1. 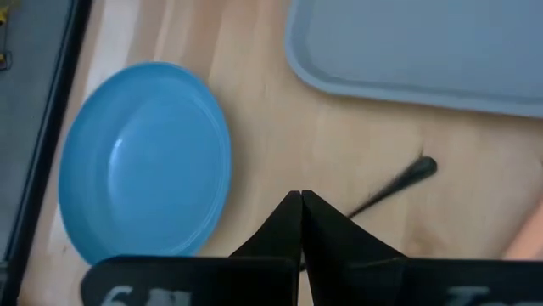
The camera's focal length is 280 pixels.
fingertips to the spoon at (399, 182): 17.1 centimetres
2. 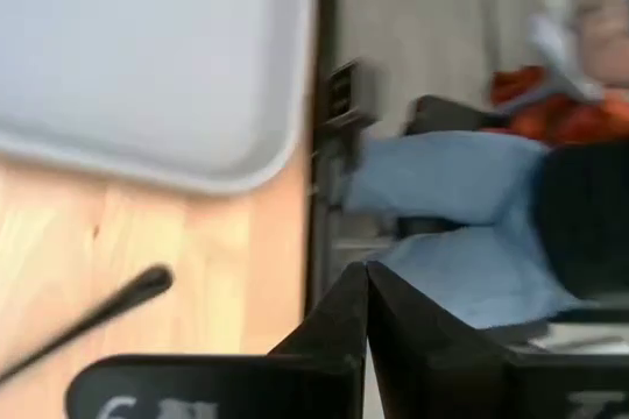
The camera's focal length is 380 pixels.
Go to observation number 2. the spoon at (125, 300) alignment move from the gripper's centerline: 12.5 centimetres left, then 6.4 centimetres down
